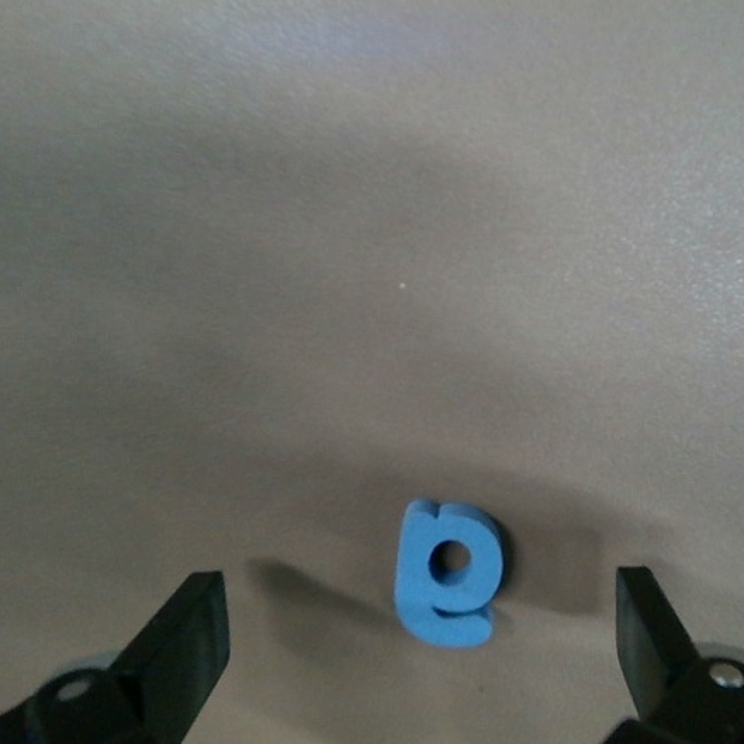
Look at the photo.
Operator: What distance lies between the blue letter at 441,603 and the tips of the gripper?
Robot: approx. 1.5 centimetres
